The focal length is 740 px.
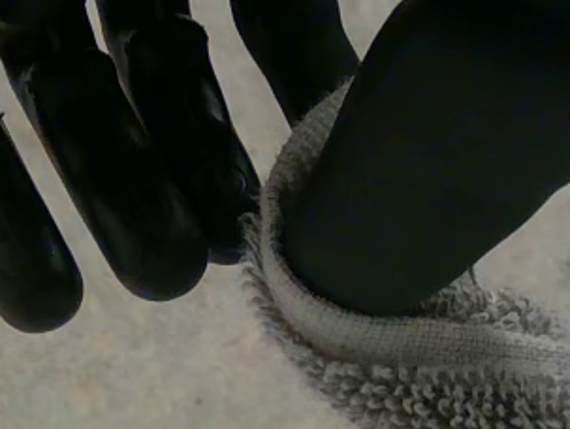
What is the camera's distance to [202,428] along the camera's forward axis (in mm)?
718

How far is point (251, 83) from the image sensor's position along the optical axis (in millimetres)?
744

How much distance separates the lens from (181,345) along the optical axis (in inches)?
28.28

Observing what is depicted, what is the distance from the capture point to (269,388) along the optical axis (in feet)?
2.41

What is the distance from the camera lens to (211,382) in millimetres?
723

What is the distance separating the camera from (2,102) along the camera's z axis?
69.2cm

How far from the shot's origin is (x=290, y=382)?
0.74 meters
